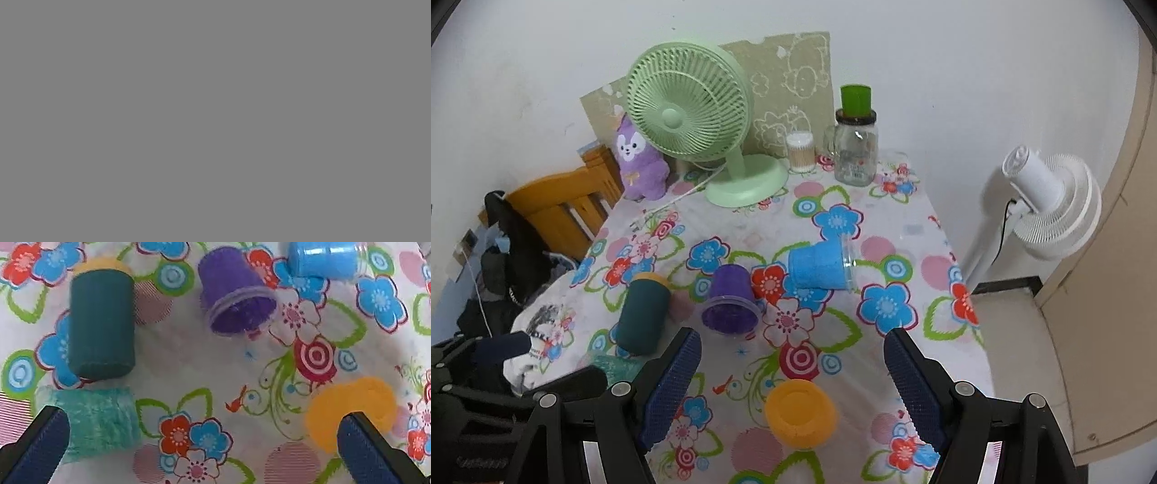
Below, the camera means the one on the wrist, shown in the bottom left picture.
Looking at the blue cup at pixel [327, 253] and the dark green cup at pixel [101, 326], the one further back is the blue cup.
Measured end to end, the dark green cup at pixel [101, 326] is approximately 4.7 inches.
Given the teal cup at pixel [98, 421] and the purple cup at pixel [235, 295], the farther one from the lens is the purple cup.
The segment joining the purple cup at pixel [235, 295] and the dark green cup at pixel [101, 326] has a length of 4.8 inches.
